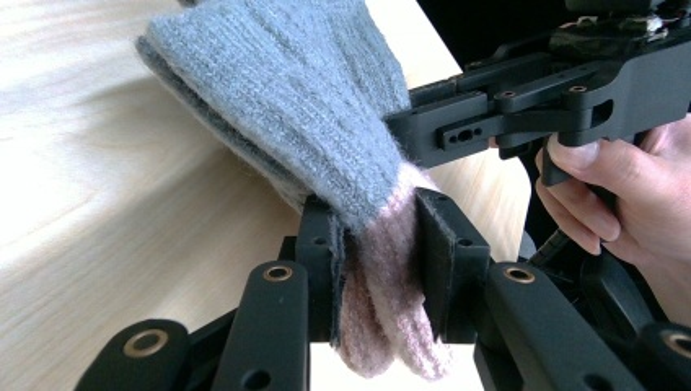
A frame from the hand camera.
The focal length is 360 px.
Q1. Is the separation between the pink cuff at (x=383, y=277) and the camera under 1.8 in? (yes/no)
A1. no

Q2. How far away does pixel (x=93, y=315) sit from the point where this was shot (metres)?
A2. Depth: 0.113 m.

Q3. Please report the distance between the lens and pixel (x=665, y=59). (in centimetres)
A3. Close to 11.9 cm.

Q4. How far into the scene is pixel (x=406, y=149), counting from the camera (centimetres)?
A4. Around 13.1 cm.

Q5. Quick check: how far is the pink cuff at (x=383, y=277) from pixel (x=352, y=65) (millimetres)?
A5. roughly 69 mm

